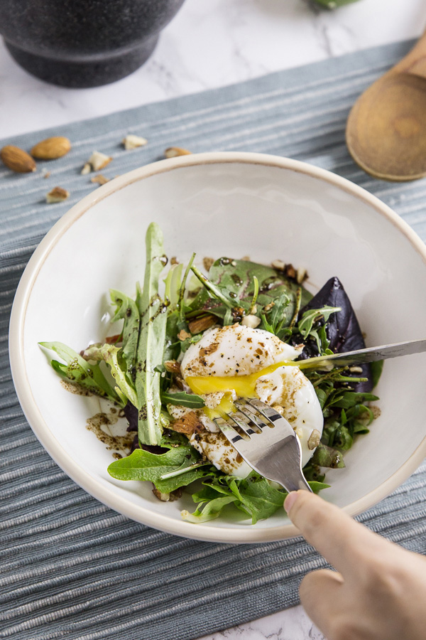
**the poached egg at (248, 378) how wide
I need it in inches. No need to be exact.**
approximately 3 inches

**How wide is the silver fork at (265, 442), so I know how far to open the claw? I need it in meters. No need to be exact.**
approximately 0.03 meters

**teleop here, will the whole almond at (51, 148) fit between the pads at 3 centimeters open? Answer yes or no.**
yes

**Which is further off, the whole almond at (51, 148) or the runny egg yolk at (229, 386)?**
the whole almond

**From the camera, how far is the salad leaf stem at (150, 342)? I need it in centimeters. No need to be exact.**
approximately 38 centimeters

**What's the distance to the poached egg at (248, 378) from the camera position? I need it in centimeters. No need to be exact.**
approximately 37 centimeters

